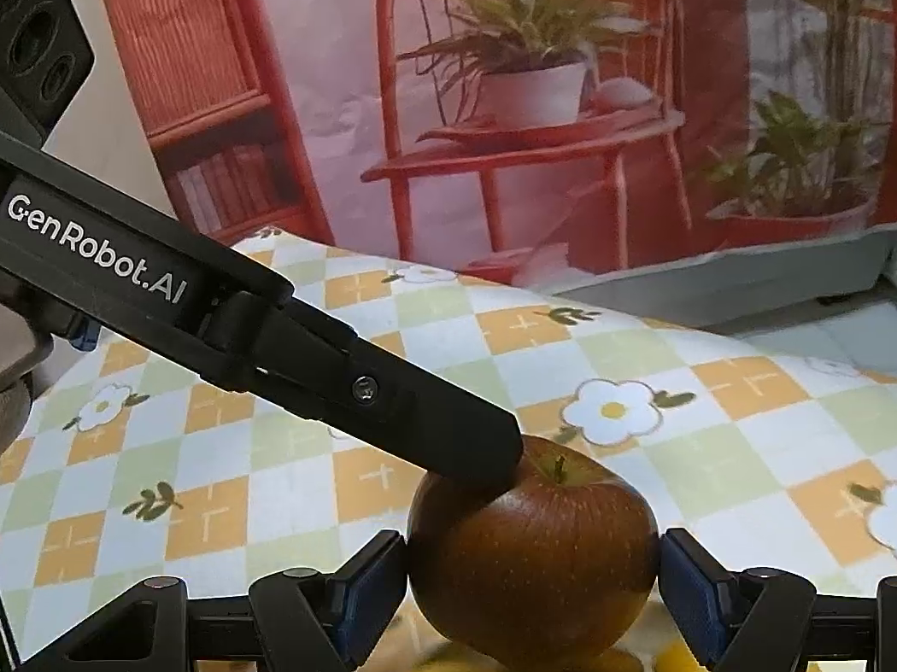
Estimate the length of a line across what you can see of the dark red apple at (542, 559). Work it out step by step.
True size ≈ 5.8 cm
Opposite edges: (415, 496), (642, 609)
Size in the image = √((642 - 415)² + (609 - 496)²) = 254 px
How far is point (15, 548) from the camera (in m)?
0.320
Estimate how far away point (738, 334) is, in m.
1.161
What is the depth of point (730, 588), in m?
0.101
